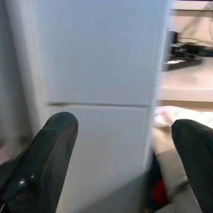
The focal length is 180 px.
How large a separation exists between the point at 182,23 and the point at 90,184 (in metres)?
0.850

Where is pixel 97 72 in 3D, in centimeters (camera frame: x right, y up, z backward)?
(-1.0, 3.8, -20.3)

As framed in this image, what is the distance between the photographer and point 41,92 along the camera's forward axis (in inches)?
8.28

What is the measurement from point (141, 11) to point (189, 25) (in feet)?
2.672

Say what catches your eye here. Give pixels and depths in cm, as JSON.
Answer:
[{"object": "white panel", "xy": [99, 53], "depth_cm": 19.3}]

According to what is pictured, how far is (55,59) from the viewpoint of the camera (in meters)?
0.196

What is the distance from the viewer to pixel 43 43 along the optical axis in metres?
0.188

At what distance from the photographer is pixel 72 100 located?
22.0 cm

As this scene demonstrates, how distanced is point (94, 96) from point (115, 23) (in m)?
0.085

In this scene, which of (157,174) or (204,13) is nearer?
(157,174)

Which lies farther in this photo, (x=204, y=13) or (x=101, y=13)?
(x=204, y=13)

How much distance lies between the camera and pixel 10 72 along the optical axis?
19.3 cm

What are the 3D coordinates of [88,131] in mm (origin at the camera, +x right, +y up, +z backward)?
(-24, -34, -241)

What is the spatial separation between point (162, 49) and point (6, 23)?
0.516ft

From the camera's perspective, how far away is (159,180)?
0.251m

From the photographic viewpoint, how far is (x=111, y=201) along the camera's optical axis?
307mm

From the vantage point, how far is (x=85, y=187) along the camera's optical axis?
0.958 feet

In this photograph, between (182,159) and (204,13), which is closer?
(182,159)
